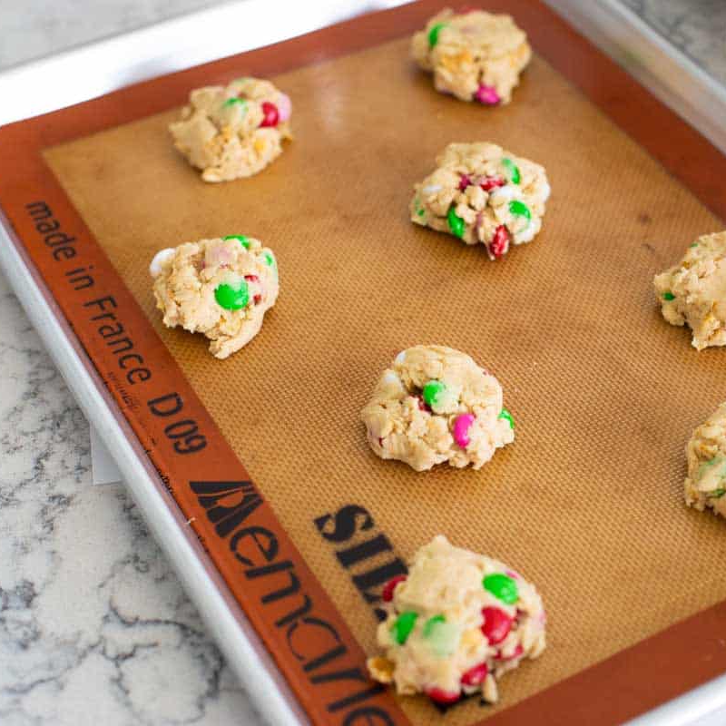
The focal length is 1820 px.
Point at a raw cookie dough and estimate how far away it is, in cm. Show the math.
Pixel: (456, 625)
Endpoints: (368, 660), (536, 593)
Size in the image = √((536 − 368)² + (660 − 593)²) = 181 px
True size ≈ 5.5 cm
Distance = focal length × true size ÷ size in the image = 1820 × 5.5 ÷ 181 = 55.3 cm
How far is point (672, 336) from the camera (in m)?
0.67
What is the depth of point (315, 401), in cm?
64.8
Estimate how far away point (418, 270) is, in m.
0.70
